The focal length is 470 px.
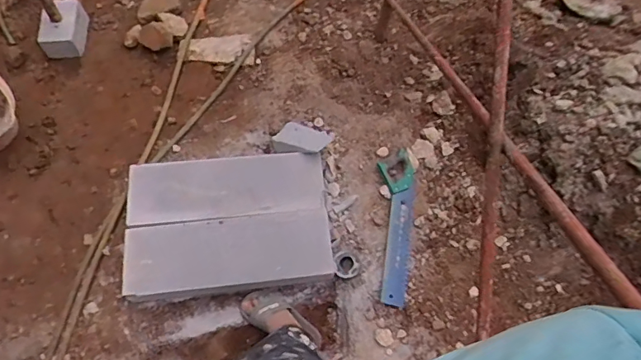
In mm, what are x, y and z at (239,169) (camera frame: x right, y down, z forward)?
(-242, -31, 1412)

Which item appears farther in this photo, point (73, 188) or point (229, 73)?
point (229, 73)

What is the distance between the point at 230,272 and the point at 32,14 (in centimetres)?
130.6

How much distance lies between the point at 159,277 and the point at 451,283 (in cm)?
84.9

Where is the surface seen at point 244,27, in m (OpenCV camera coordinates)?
(-0.296, -0.590, 1.819)

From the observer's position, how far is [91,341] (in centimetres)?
137.8

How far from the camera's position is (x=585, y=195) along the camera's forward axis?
1290 mm

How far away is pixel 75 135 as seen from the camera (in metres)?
1.682

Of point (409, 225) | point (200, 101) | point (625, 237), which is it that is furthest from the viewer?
point (200, 101)

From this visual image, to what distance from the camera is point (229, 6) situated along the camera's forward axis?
6.401 ft

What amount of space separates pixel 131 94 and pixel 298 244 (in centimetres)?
88.9

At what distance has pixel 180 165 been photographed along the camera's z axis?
1.361 metres

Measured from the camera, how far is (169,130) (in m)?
1.634

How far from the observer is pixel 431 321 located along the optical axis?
1344 millimetres

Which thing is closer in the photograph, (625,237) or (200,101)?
(625,237)

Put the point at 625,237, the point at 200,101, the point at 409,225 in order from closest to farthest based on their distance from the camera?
1. the point at 625,237
2. the point at 409,225
3. the point at 200,101

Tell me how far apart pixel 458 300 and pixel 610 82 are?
0.780m

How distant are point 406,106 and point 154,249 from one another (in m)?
0.967

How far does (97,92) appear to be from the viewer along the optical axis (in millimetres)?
1762

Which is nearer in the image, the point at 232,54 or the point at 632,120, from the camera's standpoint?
the point at 632,120

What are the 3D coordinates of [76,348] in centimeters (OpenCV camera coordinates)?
(-71.4, 49.4, 137.4)

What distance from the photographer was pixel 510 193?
1426 millimetres

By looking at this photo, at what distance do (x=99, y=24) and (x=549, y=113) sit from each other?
168.6 cm
